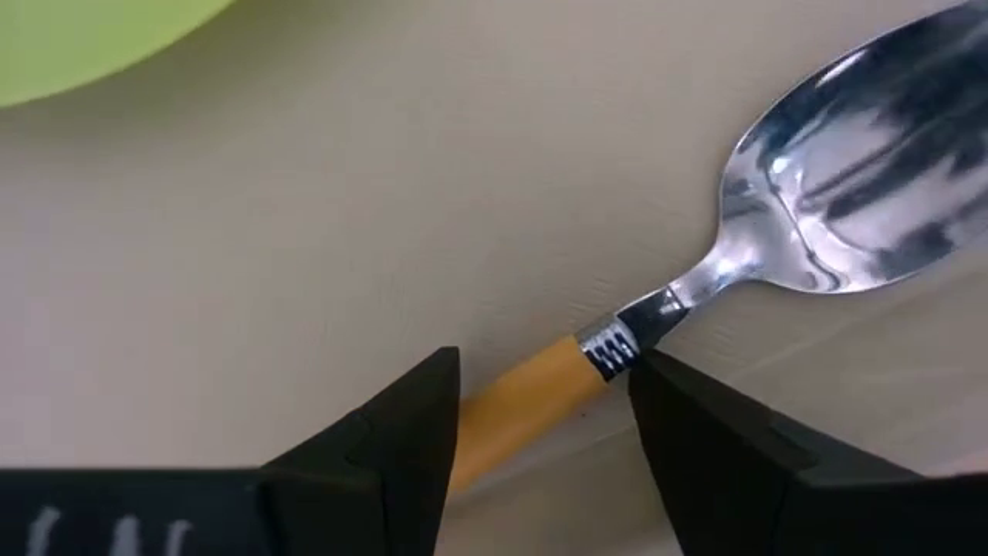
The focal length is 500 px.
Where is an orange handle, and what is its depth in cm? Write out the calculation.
Location: (533, 393)
Opposite edges: (489, 384), (531, 442)
Span in pixels = √((531 - 489)² + (442 - 384)²) = 72 px
True span ≈ 1.4 cm
Distance = focal length × true span / span in pixels = 500 × 1.4 / 72 = 9.7 cm
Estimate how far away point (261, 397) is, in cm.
11.7
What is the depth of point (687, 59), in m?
0.10
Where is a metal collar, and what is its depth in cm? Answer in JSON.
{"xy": [610, 351], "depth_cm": 10.0}
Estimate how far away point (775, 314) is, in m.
0.10
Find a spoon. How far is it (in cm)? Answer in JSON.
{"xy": [834, 155], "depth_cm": 9.9}
